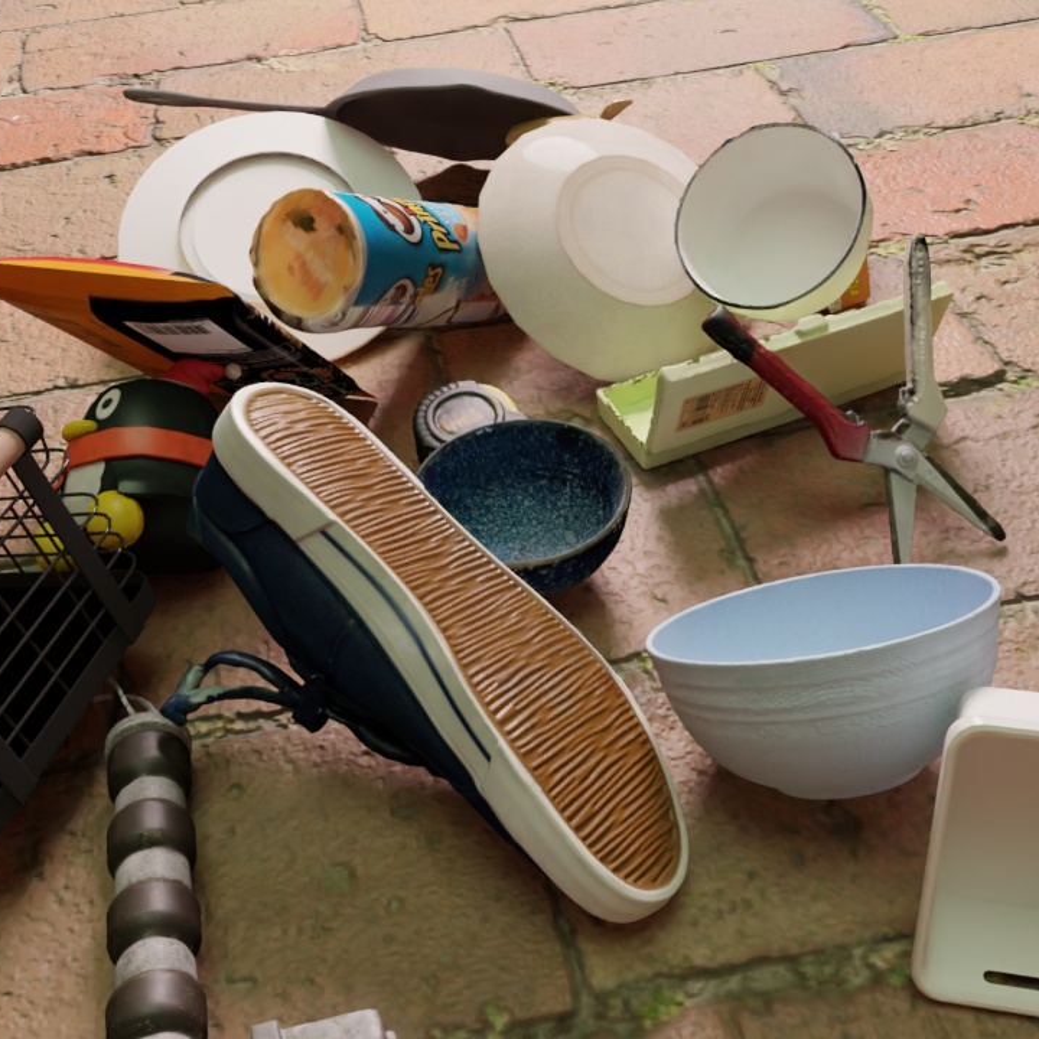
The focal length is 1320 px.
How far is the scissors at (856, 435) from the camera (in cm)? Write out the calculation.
Edges: (916, 236), (998, 541)
Real size parallel to the image plane ~ 16.8 cm
Apparent size = sqrt((998 - 916)**2 + (541 - 236)**2) = 316 px
Depth = focal length * real size / apparent size = 1320 * 16.8 / 316 = 70.2 cm
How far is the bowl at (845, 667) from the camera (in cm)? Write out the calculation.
Edges: (644, 647), (1001, 592)
Real size parallel to the image plane ~ 15.7 cm
Apparent size = sqrt((1001 - 644)**2 + (647 - 592)**2) = 361 px
Depth = focal length * real size / apparent size = 1320 * 15.7 / 361 = 57.4 cm
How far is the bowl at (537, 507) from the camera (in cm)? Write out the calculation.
Edges: (452, 438), (593, 574)
Real size parallel to the image plane ~ 10.3 cm
Apparent size = sqrt((593 - 452)**2 + (574 - 438)**2) = 196 px
Depth = focal length * real size / apparent size = 1320 * 10.3 / 196 = 69.4 cm
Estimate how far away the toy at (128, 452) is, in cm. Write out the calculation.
Edges: (183, 360), (183, 574)
Real size parallel to the image plane ~ 11.5 cm
Apparent size = 574 - 360 = 214 px
Depth = focal length * real size / apparent size = 1320 * 11.5 / 214 = 70.9 cm
